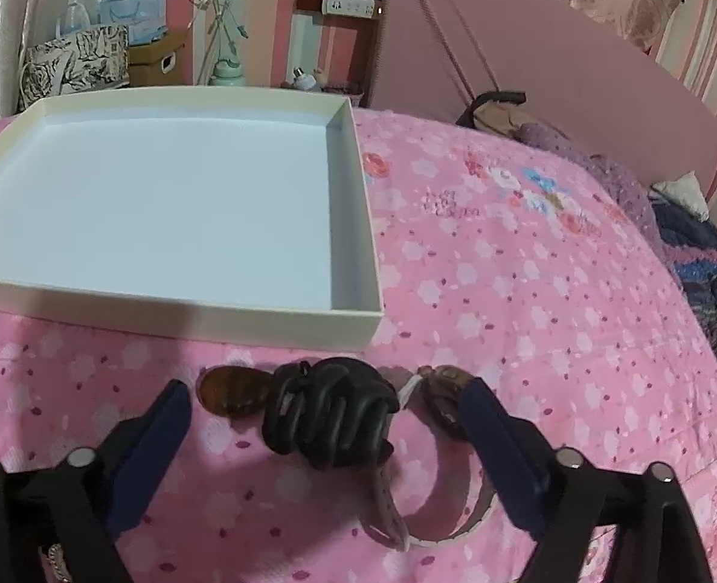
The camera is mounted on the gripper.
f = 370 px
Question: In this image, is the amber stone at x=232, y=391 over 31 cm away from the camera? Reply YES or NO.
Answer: NO

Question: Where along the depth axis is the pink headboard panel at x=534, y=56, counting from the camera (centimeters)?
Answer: 87.9 cm, roughly.

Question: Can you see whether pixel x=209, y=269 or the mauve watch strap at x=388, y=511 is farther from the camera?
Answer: Pixel x=209, y=269.

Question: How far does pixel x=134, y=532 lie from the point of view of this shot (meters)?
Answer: 0.105 m.

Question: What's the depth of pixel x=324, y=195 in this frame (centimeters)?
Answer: 25.9 cm, roughly.

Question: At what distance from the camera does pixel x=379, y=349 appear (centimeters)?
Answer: Close to 18.9 cm.

